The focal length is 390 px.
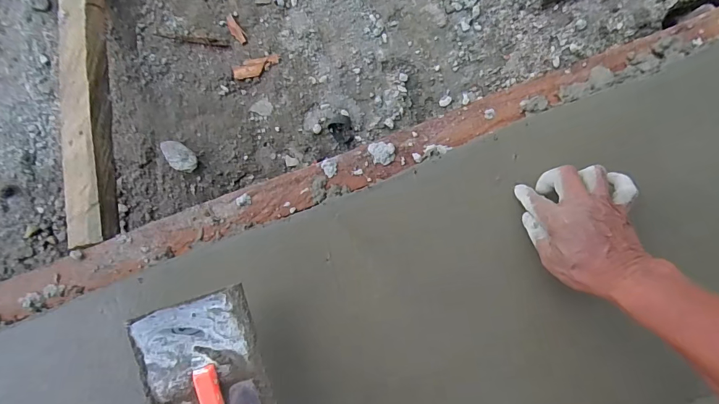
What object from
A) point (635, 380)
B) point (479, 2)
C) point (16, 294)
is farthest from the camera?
point (479, 2)

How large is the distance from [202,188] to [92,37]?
0.302 meters

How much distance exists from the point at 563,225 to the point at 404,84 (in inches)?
18.87

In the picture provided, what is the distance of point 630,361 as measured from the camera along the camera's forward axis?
428mm

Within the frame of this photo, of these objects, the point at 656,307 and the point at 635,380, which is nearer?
the point at 656,307

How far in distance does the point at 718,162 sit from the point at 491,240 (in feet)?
0.878

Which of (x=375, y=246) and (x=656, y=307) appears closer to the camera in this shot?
(x=656, y=307)

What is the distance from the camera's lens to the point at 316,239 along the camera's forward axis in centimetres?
46.0

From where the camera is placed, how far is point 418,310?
1.498ft

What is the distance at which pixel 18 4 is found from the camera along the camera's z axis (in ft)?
2.400

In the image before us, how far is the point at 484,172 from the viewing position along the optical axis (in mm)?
454

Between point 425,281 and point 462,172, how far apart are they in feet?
0.441

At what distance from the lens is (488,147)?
1.495ft

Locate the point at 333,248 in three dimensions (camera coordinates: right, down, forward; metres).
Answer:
(-0.030, 0.055, 0.459)

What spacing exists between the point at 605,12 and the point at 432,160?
1.812ft

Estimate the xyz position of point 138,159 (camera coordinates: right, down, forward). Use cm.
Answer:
(-44.0, -8.4, 77.7)

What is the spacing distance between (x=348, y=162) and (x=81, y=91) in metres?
0.420

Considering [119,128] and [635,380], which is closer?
[635,380]

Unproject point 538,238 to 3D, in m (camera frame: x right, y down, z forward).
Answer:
(0.184, 0.037, 0.400)

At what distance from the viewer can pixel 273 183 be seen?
525 mm

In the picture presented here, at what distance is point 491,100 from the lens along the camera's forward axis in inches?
20.28

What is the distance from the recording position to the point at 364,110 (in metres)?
0.759

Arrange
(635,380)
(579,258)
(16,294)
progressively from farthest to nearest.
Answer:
(16,294) → (635,380) → (579,258)
